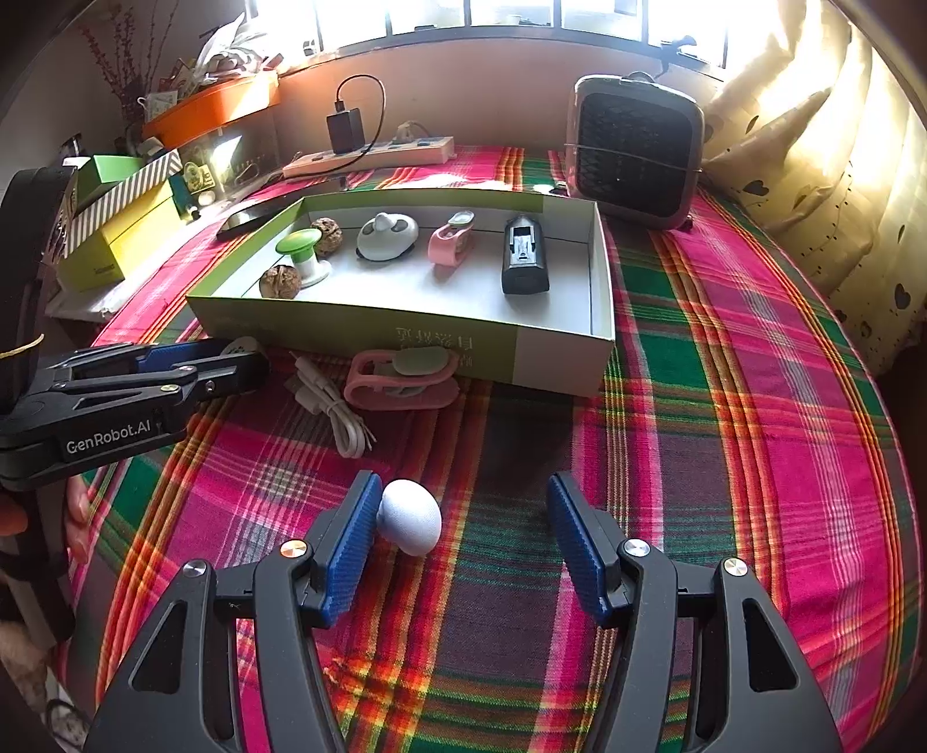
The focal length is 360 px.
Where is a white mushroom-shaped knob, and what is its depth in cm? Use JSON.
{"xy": [409, 517], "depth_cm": 10.3}
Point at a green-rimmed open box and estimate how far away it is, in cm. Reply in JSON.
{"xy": [557, 354], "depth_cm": 13.6}
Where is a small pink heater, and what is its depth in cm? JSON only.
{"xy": [635, 154], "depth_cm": 21.6}
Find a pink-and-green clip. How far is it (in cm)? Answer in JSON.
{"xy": [406, 377], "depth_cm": 14.1}
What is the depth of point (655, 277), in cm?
21.4
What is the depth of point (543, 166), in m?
0.386
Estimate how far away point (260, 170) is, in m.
0.507
